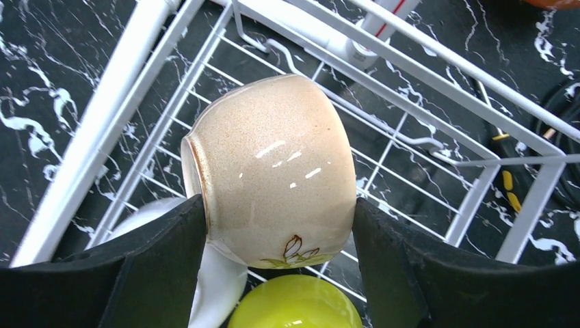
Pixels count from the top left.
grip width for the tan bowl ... 9 centimetres
